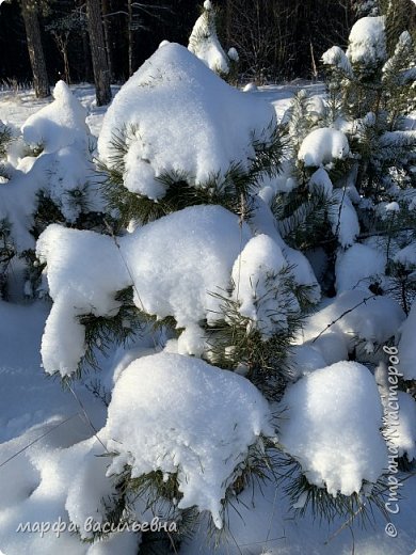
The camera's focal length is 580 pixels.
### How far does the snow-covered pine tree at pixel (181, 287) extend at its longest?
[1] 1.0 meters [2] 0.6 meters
1

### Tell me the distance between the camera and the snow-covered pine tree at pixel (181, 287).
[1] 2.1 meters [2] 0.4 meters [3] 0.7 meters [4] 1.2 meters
4

